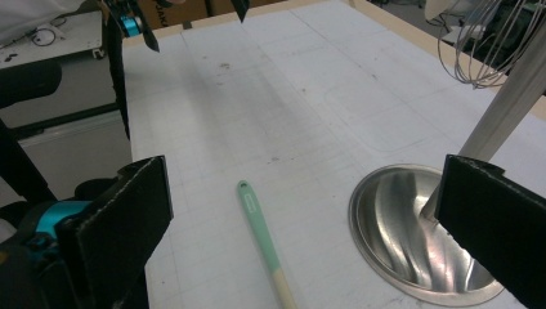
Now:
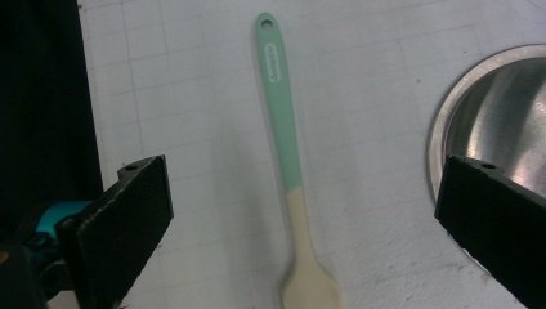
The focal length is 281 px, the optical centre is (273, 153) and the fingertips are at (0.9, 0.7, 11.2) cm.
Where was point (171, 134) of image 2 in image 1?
[194, 256]
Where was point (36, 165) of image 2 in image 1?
out of view
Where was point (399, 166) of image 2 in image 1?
[337, 244]
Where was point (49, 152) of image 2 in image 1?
out of view
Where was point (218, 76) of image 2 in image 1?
[220, 217]
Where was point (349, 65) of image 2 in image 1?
[293, 196]
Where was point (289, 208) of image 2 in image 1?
[276, 286]
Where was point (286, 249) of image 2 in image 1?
out of view
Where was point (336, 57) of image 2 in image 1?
[285, 194]
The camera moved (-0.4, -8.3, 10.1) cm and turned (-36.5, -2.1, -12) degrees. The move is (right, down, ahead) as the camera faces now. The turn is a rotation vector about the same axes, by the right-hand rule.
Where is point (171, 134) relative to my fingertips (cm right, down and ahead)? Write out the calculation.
Same point in image 1: (194, 256)
Lens distortion: small
With the camera's turn undone = (194, 256) rotated by (36.5, 2.1, 12) degrees = (205, 54)
Parallax in y = 54 - 134 = -80 px
Pixels from centre = 54 - 153 = -99 px
Depth = (focal length * move down - pixels from centre * move ahead) / parallax = (281 * (-8.3) - (-99) * 10.1) / (-80) = (-2332.3 - (-999.9)) / (-80) = -1332.4 / (-80) = 16.7 cm
Right of the camera = (x - centre x) * depth / focal length = (171 - 273) * 16.7 / 281 = -6.1 cm
Down from the camera = (y - centre y) * depth / focal length = (134 - 153) * 16.7 / 281 = -1.1 cm
Offset = (right, down, depth) - fingertips = (-6.1, -1.1, 16.7) - (0.9, 0.7, 11.2) = (-7.0, -1.8, 5.5) cm
If I closed now, would that point be between the fingertips? no
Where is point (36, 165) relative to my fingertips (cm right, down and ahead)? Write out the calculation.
Same point in image 1: out of view, so can't triangulate
Depth by eye ≈ 25.5 cm
Right of the camera ≈ -21.7 cm
Down from the camera ≈ 1.1 cm
Offset = (right, down, depth) - fingertips = (-21.7, 1.1, 25.5) - (0.9, 0.7, 11.2) = (-22.6, 0.4, 14.3) cm
If I closed now, would that point be between the fingertips? no
